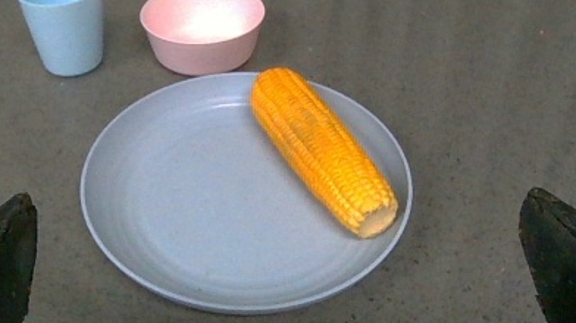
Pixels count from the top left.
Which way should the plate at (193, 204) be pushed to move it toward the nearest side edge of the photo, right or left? left
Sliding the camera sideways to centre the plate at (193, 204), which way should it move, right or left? left
